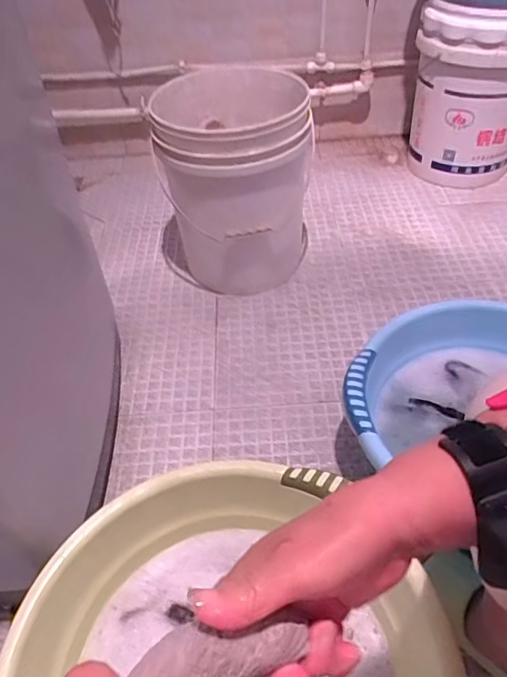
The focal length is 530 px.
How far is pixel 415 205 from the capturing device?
1.308m

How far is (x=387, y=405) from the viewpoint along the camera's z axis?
0.818m

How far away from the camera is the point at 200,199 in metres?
0.965

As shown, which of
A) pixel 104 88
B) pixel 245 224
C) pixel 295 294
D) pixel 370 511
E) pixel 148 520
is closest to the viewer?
pixel 370 511

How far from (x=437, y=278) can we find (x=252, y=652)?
3.229 ft

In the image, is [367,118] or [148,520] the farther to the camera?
[367,118]

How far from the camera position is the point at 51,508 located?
28.84 inches

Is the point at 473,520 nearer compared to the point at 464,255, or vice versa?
the point at 473,520

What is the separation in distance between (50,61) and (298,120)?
864 mm

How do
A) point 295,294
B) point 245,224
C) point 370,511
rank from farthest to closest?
point 295,294, point 245,224, point 370,511

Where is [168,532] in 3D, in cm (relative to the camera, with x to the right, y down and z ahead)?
(-10.3, 23.4, 63.5)

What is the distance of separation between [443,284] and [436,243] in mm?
148

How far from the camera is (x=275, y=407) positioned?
3.036ft

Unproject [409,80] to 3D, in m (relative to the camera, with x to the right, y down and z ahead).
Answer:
(0.429, -0.711, 1.447)

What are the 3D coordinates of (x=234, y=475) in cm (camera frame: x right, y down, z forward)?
(-2.3, 16.6, 63.7)

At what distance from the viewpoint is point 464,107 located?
119.6cm

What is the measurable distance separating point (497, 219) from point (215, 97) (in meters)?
0.714

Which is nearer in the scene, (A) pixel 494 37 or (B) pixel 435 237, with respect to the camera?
(A) pixel 494 37

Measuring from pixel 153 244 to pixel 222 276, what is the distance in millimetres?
272

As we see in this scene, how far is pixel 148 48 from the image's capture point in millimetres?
1366

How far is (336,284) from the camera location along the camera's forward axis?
1.139 m

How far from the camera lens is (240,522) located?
678mm

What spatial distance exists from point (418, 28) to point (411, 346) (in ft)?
2.720
